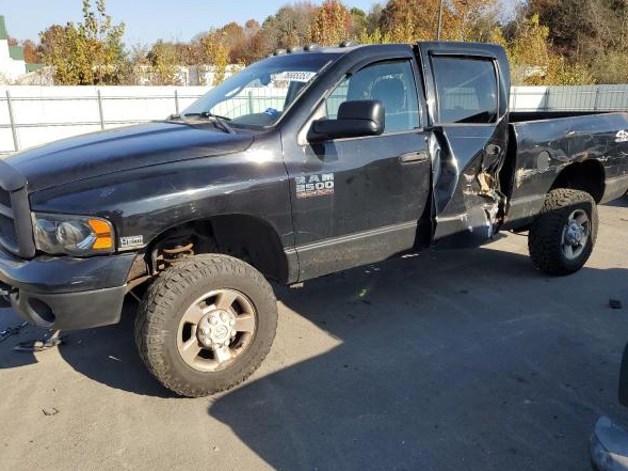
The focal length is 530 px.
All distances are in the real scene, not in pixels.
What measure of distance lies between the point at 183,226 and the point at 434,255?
3.31 m

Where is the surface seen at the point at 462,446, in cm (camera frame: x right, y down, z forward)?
(76, 108, 272)

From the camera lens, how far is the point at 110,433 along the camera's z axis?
287cm

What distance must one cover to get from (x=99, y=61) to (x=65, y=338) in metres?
19.6

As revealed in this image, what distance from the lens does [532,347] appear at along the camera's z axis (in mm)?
3740

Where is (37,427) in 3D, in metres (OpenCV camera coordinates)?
(-1.53, 1.06, 2.93)

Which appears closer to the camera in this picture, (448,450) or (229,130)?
(448,450)

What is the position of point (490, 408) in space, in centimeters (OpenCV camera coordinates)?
(101, 98, 304)

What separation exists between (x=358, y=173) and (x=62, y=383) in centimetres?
235

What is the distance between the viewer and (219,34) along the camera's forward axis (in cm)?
2930

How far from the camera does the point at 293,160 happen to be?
10.9 feet

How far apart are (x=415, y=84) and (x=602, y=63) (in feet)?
100

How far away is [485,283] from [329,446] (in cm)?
281

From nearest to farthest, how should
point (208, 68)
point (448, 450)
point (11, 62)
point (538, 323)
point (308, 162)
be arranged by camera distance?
point (448, 450)
point (308, 162)
point (538, 323)
point (208, 68)
point (11, 62)

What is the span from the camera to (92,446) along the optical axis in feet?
9.06

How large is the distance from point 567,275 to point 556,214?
2.16ft

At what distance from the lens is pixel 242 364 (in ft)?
10.6

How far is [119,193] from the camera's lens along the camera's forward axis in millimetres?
2801

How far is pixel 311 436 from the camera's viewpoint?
111 inches

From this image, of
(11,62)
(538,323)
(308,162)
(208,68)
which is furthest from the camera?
(11,62)

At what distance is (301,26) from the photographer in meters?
56.9

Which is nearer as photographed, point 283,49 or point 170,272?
point 170,272
